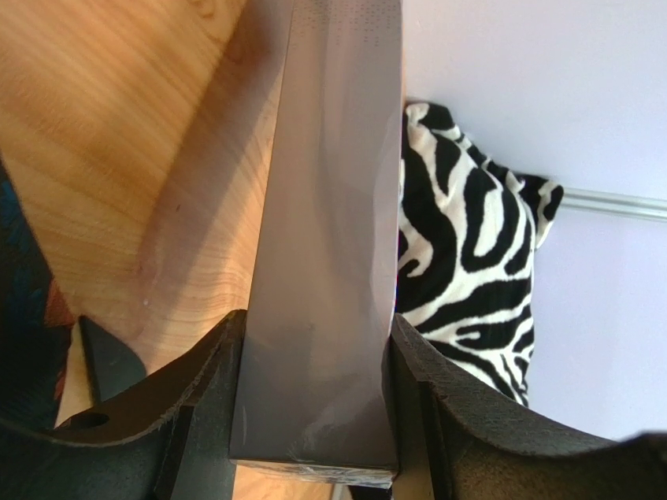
From the camera, how far is the point at [181, 105]? Round it. Say it as you would aloud.
Sixteen centimetres.

What depth would a depth sensor at the camera report for the point at [239, 202]? Round it. Say it as you would aloud.
Twenty-two centimetres.

Which is farther out, the point at [261, 143] or the point at [167, 187]?
The point at [261, 143].

Does the point at [143, 174] lie beyond 5.9 centimetres of the camera? Answer yes or no.
Yes.

